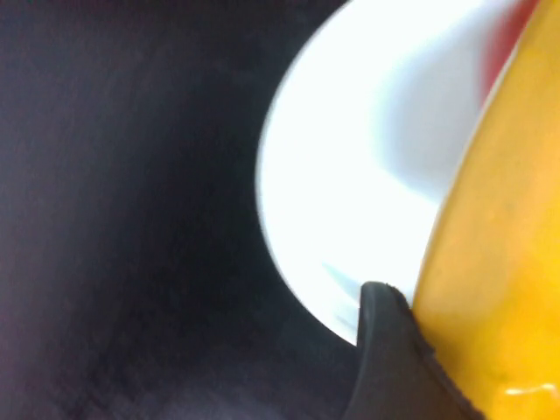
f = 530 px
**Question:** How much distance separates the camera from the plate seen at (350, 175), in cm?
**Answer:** I'd estimate 25.7 centimetres.

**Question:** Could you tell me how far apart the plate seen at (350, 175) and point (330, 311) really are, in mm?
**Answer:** That's roughly 68 millimetres.

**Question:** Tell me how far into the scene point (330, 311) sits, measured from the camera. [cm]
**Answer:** Maybe 26.3 centimetres.

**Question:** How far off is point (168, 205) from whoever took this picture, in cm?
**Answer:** Approximately 27.5 centimetres.

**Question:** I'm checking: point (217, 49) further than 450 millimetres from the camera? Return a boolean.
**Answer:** False

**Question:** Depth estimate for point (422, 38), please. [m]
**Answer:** Its depth is about 0.236 metres.

